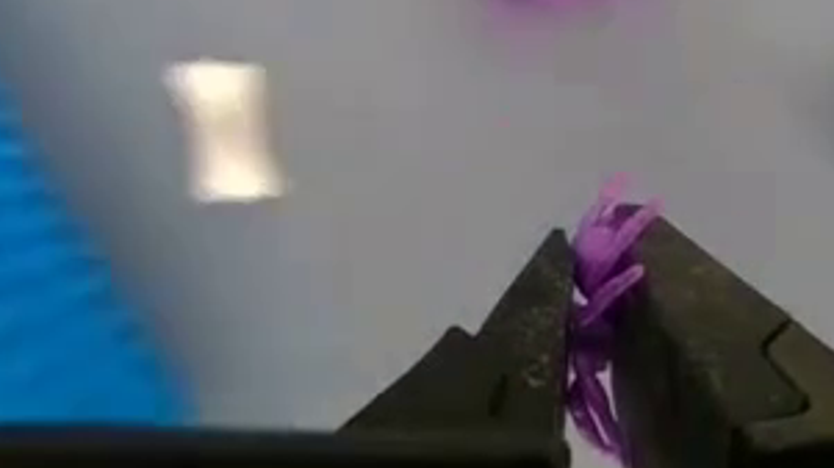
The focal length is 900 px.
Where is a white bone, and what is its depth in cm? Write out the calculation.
Location: (217, 90)
Opposite edges: (212, 63), (237, 199)
Span in pixels = √((237 − 212)² + (199 − 63)²) = 138 px
Physical span ≈ 2.4 cm
Depth = focal length × physical span / span in pixels = 900 × 2.4 / 138 = 15.7 cm
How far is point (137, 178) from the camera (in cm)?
16.6
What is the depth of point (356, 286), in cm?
16.1
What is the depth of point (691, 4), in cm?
14.9
